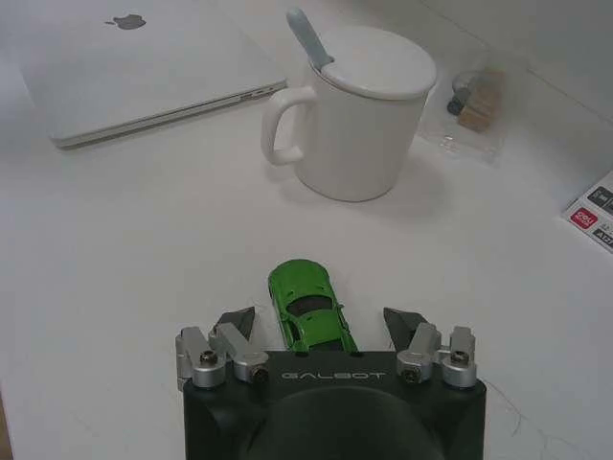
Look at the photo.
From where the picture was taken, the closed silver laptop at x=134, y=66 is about 14 inches away.
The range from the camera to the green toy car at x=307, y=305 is 8 inches.
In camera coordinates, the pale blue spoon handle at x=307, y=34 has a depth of 8 inches.
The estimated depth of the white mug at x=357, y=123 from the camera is 9 inches.
